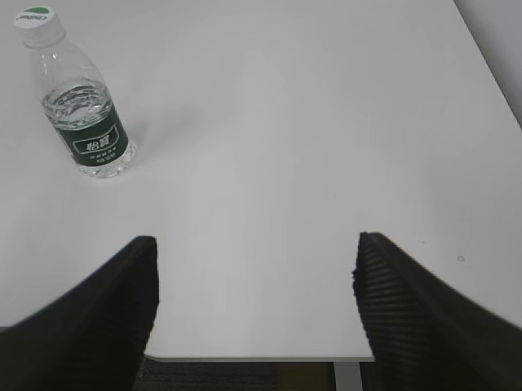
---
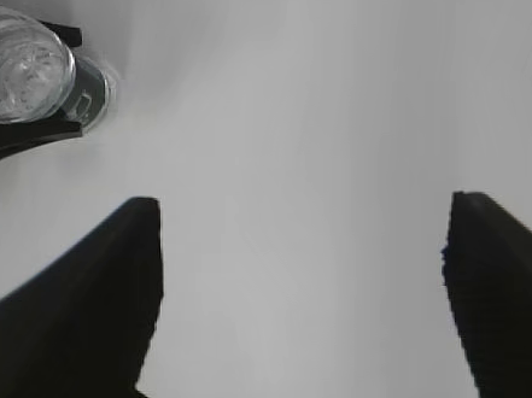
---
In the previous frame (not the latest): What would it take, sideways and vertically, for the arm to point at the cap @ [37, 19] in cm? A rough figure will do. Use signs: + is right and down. -16, -6
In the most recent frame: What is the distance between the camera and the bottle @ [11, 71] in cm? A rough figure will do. 31
